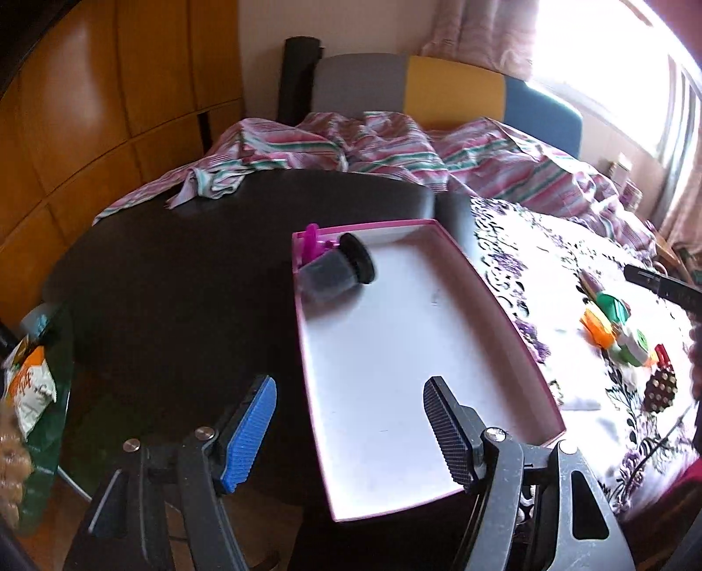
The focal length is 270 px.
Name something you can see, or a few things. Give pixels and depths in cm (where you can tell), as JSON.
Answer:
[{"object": "bright window", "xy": [614, 66]}, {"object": "pink-rimmed white tray", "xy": [438, 329], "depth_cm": 25.5}, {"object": "snack bag", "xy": [31, 387]}, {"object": "pine cone", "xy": [660, 388]}, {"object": "flowered cloth", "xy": [548, 245], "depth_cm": 38.3}, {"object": "dark round table", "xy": [184, 263], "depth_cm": 33.8}]

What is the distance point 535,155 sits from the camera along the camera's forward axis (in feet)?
1.784

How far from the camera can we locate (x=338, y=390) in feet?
0.703

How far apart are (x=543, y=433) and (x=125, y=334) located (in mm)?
465

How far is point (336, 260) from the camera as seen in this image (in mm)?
256

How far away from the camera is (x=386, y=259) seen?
1.064ft

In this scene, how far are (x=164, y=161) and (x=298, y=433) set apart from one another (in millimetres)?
1120

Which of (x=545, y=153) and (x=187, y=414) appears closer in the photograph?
(x=187, y=414)

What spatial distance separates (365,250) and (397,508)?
0.717 ft

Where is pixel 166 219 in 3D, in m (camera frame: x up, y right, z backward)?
(0.177, -0.368, -0.435)

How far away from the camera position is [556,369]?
0.724ft

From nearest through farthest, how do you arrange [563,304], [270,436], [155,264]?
1. [270,436]
2. [563,304]
3. [155,264]

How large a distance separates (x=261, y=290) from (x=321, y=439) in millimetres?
184

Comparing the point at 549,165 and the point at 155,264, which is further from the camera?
the point at 549,165

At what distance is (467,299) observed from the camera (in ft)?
0.919

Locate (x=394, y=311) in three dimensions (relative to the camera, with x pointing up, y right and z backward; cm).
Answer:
(-0.4, 4.6, -27.0)

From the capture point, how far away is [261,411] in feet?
0.309

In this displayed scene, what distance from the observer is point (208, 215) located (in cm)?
42.9
